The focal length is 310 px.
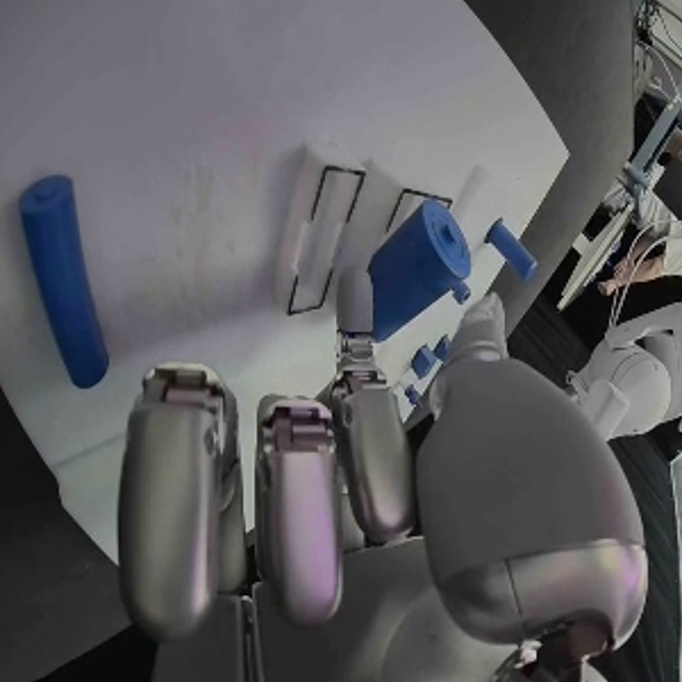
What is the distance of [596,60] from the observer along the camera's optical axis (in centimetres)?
15.6

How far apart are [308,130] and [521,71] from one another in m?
0.137

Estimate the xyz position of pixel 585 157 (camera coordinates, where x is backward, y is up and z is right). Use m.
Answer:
(-0.270, 0.190, 0.286)

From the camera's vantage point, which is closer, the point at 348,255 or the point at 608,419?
the point at 348,255

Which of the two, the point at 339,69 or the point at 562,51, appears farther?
the point at 562,51

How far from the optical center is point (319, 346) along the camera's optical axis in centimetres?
18.8

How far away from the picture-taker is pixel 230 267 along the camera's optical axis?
116 millimetres

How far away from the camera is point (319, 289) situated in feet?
0.455

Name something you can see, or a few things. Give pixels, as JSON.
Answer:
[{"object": "fat blue cylinder", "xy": [417, 267]}, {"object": "long blue peg", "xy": [62, 276]}]

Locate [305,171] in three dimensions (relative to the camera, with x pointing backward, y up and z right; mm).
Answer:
(-108, 50, -14)

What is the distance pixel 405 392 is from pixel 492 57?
0.866ft

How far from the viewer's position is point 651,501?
4.061ft

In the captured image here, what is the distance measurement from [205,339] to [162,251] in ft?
0.137

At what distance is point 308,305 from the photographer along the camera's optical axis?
141 mm

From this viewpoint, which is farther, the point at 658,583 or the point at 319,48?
the point at 658,583

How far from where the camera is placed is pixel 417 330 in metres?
0.255

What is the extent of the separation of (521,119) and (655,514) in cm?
245.7

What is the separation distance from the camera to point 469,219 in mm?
186
